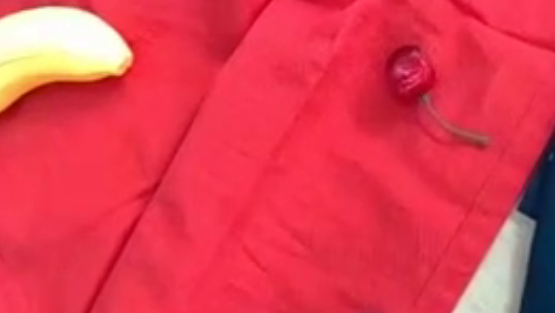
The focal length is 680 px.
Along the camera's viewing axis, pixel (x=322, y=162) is 12 inches out.
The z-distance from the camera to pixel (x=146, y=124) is 13 inches.
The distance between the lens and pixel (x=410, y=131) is 12 inches.
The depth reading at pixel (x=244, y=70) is 12 inches.
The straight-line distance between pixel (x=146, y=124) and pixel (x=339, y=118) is 4 inches.
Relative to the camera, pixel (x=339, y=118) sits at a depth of 12 inches.
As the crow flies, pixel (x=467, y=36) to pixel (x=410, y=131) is 2 inches.
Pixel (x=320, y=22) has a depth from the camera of 12 inches.
